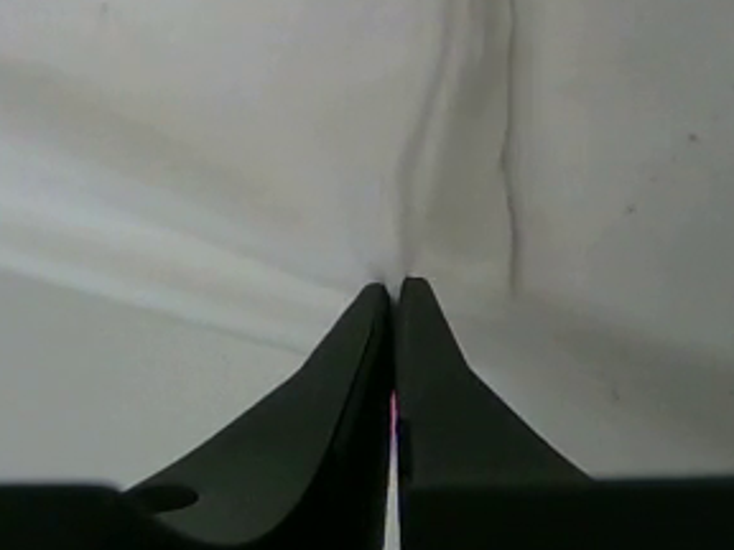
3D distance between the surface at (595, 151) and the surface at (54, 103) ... 6 inches
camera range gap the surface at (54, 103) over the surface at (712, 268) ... 4 inches
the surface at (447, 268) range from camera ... 7 inches
